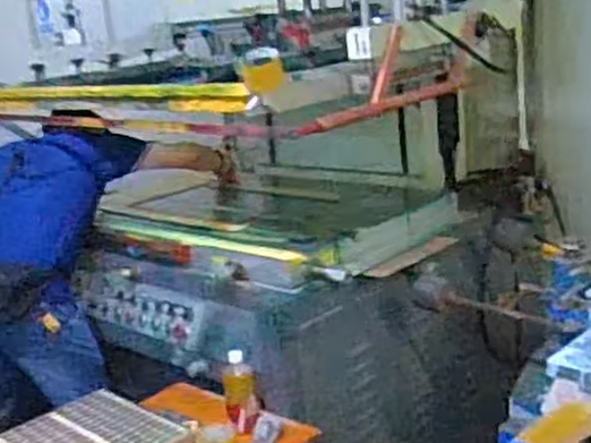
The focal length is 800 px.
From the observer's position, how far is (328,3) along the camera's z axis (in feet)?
7.114

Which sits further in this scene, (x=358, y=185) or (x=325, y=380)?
(x=358, y=185)

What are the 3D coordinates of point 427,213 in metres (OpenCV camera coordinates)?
(0.363, -0.021, 2.224)

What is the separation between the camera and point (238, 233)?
206.5 cm

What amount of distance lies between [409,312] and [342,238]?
0.979 feet

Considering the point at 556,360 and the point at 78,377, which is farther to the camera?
the point at 78,377

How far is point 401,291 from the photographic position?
2002 millimetres

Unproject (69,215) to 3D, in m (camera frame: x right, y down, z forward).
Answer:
(-0.676, -0.017, 2.394)

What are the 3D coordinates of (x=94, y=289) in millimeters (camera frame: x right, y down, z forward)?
(-601, 203, 2381)

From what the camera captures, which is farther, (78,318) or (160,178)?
(160,178)

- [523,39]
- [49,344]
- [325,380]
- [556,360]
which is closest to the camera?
[556,360]

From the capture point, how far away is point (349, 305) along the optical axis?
193.3cm

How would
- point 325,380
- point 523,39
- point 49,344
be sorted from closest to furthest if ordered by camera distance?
point 325,380, point 49,344, point 523,39

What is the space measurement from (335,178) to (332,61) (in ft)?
3.562

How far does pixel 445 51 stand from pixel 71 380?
1305mm

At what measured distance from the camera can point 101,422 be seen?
66.18 inches

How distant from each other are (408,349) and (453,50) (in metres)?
0.787

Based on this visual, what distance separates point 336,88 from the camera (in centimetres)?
184.2

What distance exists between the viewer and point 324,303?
6.135 feet

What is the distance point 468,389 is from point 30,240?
55.04 inches

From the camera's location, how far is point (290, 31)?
1.987m

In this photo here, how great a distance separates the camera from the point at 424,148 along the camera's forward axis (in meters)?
2.727

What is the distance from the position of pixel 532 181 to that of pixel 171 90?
1.233 m
